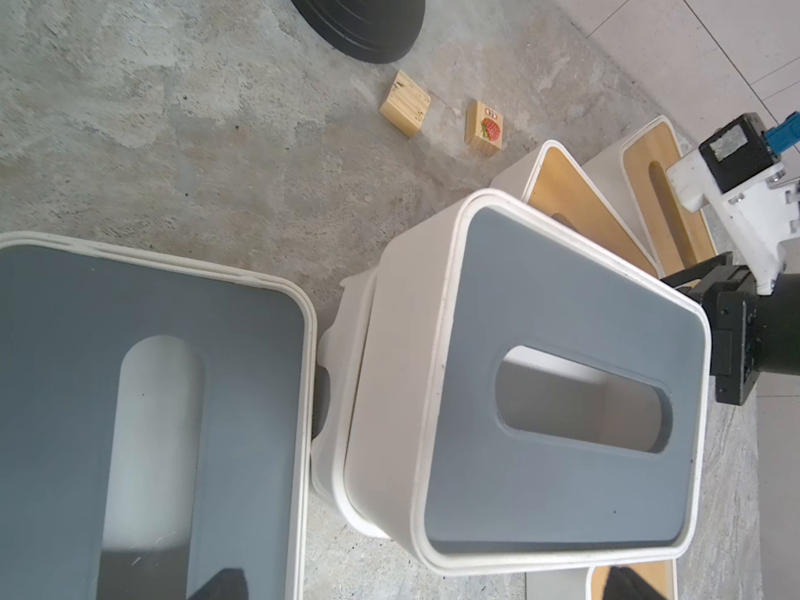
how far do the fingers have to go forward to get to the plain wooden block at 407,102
276 millimeters from the fingertips.
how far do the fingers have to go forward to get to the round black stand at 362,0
290 millimeters from the fingertips.
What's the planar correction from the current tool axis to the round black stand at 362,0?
In the tool frame, pointing the fingers straight at the round black stand at 362,0 calls for a shift of 46 millimeters to the left and 160 millimeters up.
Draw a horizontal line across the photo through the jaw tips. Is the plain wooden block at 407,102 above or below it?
The plain wooden block at 407,102 appears above the jaw tips in the photo.
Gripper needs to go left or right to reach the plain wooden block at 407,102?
Left!
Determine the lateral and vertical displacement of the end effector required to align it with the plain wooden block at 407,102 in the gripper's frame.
It's 16 millimeters to the left and 102 millimeters up.
